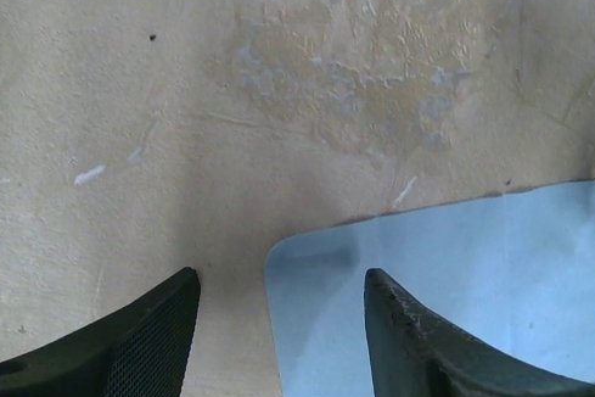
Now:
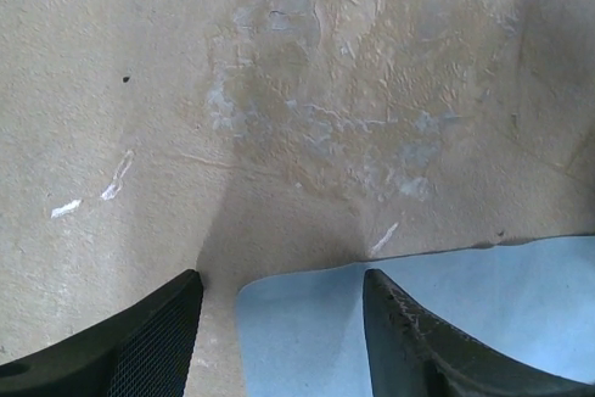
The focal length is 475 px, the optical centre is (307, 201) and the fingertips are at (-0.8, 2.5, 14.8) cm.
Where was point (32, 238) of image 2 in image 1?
[53, 207]
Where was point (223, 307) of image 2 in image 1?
[252, 268]
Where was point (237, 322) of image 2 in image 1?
[267, 283]
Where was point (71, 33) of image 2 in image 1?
out of view
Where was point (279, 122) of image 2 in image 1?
[305, 79]
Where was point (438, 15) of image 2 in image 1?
out of view
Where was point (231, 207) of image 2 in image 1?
[259, 166]
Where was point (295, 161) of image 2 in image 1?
[320, 118]
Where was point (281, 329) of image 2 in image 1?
[310, 287]
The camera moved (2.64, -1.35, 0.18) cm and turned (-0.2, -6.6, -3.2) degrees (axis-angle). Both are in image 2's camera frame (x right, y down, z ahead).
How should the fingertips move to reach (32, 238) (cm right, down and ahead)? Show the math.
Same point in image 1: (53, 207)
Lens distortion: small
With the camera's turn undone = (53, 207) rotated by (0.2, 6.6, 3.2) degrees = (120, 193)
Shift in x = 120 - 32 = 88 px
Pixels from centre = 120 - 307 = -187 px
Depth = (focal length * move right - pixels from centre * move ahead) / shift = (475 * 2.64 - (-187) * 0.18) / 88 = (1254 - (-33.66)) / 88 = 1287.66 / 88 = 14.6 cm
Right of the camera = (x - centre x) * depth / focal length = (32 - 307) * 14.6 / 475 = -8.5 cm
Down from the camera = (y - centre y) * depth / focal length = (238 - 201) * 14.6 / 475 = 1.1 cm
From the fingertips = (right, down, depth) - fingertips = (-8.5, 1.1, 14.6) - (-0.8, 2.5, 14.8) = (-7.7, -1.4, -0.2) cm
Between the fingers? no
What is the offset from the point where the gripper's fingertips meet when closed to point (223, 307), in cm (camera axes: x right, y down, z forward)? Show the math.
Same point in image 1: (252, 268)
Lens distortion: small
With the camera's turn undone = (252, 268) rotated by (0.2, 6.6, 3.2) degrees = (303, 264)
Shift in x = 303 - 223 = 80 px
Pixels from centre = 303 - 307 = -4 px
Depth = (focal length * move right - pixels from centre * move ahead) / shift = (475 * 2.64 - (-4) * 0.18) / 80 = (1254 - (-0.72)) / 80 = 1254.72 / 80 = 15.7 cm
Right of the camera = (x - centre x) * depth / focal length = (223 - 307) * 15.7 / 475 = -2.8 cm
Down from the camera = (y - centre y) * depth / focal length = (307 - 201) * 15.7 / 475 = 3.5 cm
From the fingertips = (right, down, depth) - fingertips = (-2.8, 3.5, 15.7) - (-0.8, 2.5, 14.8) = (-2.0, 1.0, 0.9) cm
Between the fingers? maybe
